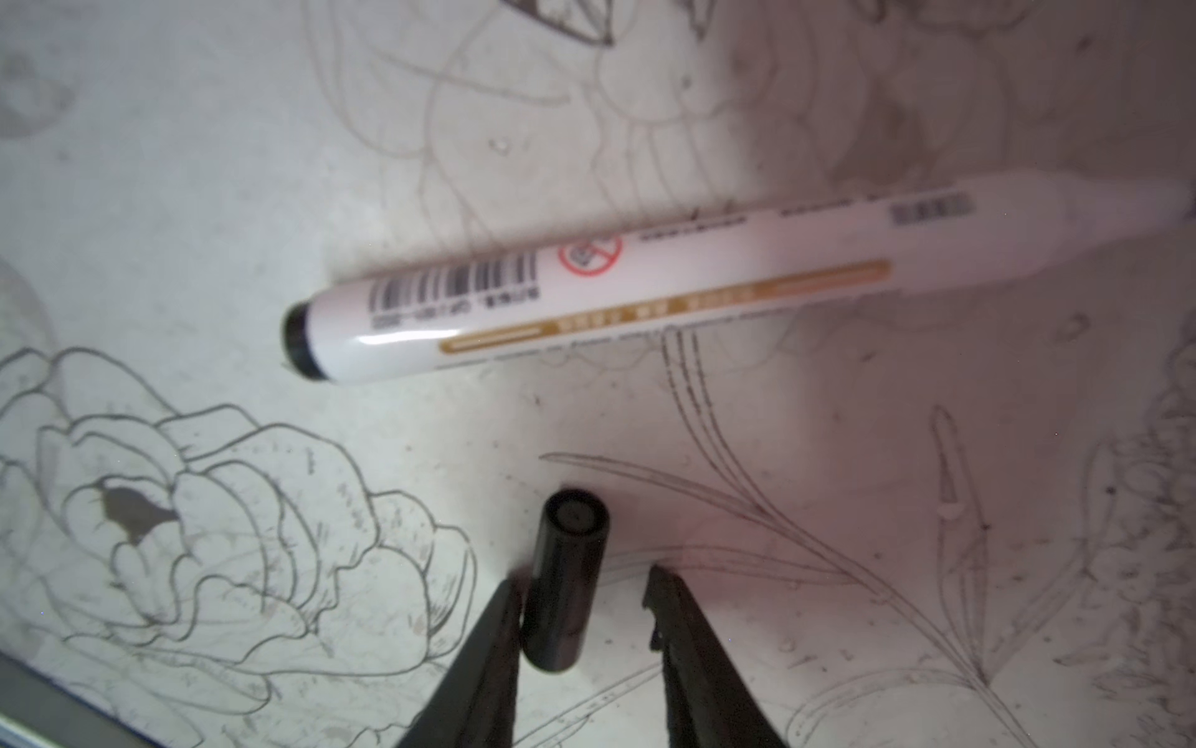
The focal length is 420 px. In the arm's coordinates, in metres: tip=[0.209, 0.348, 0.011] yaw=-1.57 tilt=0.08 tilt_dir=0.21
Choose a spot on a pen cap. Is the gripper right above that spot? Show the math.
Pen cap: pixel (575, 520)
Going straight down, the gripper lands at: (582, 604)
Gap right in the picture ~ -0.002 m
Gap up in the picture ~ 0.025 m
Picture right, in the arm's axes = (cos(yaw), sin(yaw)) = (cos(-1.57), sin(-1.57)) = (0.001, -1.000)
Picture up, in the arm's axes = (-sin(yaw), cos(yaw)) = (1.000, 0.001)
Move = gap right * picture right + gap up * picture up = -0.002 * (0.001, -1.000) + 0.025 * (1.000, 0.001) = (0.025, 0.002) m
New position = tip + move = (0.209, 0.348) + (0.025, 0.002) = (0.234, 0.350) m
Distance to move = sqrt(0.025**2 + 0.002**2) = 0.025 m
Lined up (within 0.02 m)? 0.025 >= 0.02, so no
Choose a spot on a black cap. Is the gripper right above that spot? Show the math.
Black cap: pixel (296, 346)
Going straight down, the gripper lands at: (582, 604)
Gap right in the picture ~ -0.041 m
Gap up in the picture ~ 0.062 m
Picture right, in the arm's axes = (cos(yaw), sin(yaw)) = (cos(-1.57), sin(-1.57)) = (0.001, -1.000)
Picture up, in the arm's axes = (-sin(yaw), cos(yaw)) = (1.000, 0.001)
Move = gap right * picture right + gap up * picture up = -0.041 * (0.001, -1.000) + 0.062 * (1.000, 0.001) = (0.062, 0.041) m
New position = tip + move = (0.209, 0.348) + (0.062, 0.041) = (0.271, 0.389) m
Distance to move = sqrt(0.062**2 + 0.041**2) = 0.074 m
Lined up (within 0.02 m)? 0.074 >= 0.02, so no
